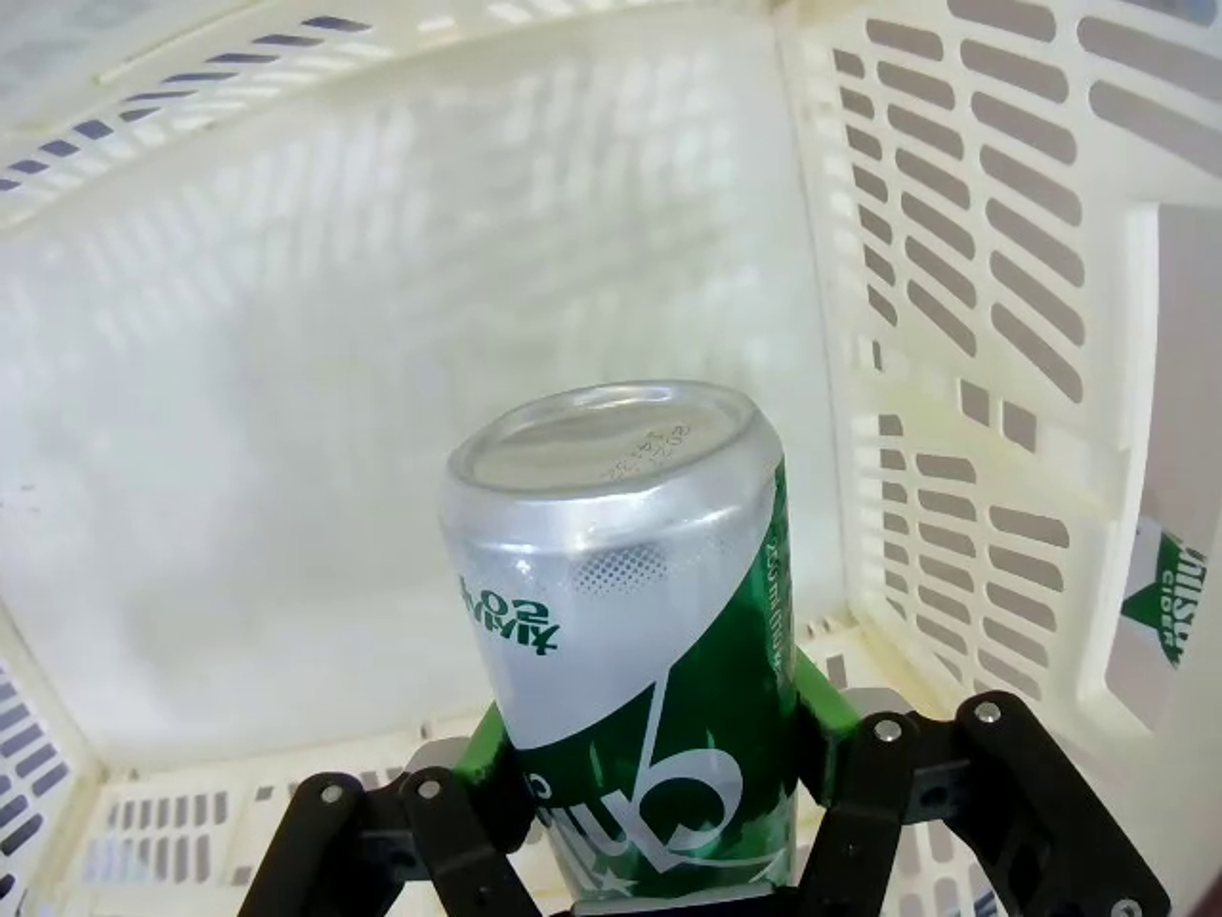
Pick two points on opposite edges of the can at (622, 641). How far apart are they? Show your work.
Physical size ≈ 5.1 cm
Edge pixels: (480, 648), (791, 633)
Size in the image = √((791 - 480)² + (648 - 633)²) = 311 px
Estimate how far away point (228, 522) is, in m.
0.218
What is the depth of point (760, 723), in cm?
10.7
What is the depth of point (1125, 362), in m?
0.100
